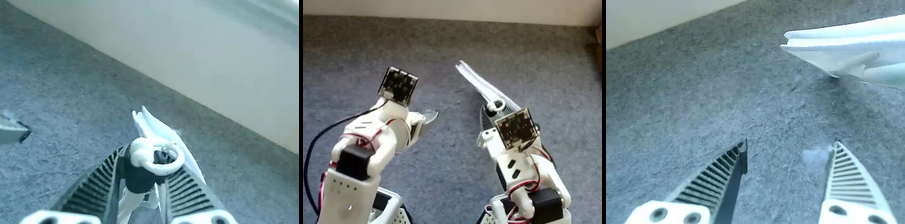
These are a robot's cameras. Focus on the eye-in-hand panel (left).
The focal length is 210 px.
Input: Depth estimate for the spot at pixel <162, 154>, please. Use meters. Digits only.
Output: 0.116
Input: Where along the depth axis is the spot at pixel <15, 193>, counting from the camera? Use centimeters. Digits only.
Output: 25.4
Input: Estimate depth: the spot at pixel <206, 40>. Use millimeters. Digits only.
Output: 412
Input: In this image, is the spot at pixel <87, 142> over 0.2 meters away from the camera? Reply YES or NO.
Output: YES
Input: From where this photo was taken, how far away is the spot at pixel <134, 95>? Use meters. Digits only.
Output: 0.440
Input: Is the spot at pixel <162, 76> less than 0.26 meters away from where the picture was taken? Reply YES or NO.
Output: NO
